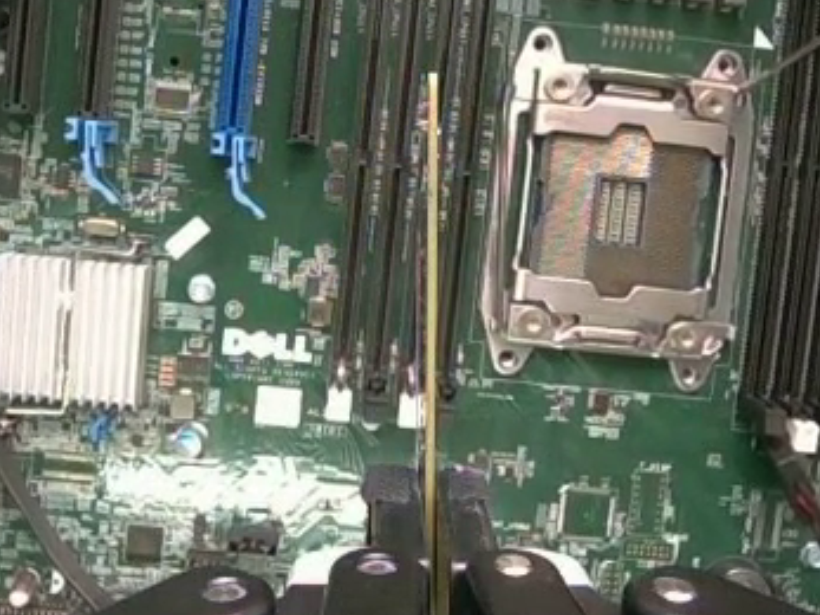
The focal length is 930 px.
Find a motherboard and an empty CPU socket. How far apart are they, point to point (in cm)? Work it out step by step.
Motherboard: pixel (194, 445), depth ≈ 27.8 cm
Empty CPU socket: pixel (617, 209), depth ≈ 27.8 cm
Offset in the image plane ≈ 14.5 cm
Depth offset = 27.8 − 27.8 = 0.0 cm
Straight-line distance = √(offset in the image plane² + depth offset²) = √(14.5² + 0.0²) = 14.5 cm
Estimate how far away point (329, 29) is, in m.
0.27
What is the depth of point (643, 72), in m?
0.28
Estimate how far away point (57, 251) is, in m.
0.27
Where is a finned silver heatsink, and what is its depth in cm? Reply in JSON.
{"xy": [67, 329], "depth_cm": 26.9}
